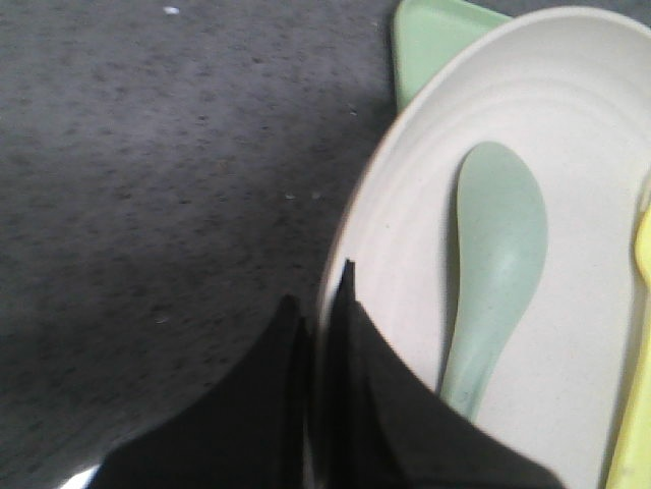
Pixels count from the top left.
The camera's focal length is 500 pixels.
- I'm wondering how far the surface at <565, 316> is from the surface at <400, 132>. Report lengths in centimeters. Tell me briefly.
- My estimate is 12.0 centimetres.
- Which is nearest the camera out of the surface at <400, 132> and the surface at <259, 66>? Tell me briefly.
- The surface at <400, 132> sits closer.
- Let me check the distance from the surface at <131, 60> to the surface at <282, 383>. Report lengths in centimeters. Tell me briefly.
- Roughly 20.5 centimetres.
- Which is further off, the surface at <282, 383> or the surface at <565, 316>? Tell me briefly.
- The surface at <565, 316>.
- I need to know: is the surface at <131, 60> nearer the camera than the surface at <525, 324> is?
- nope
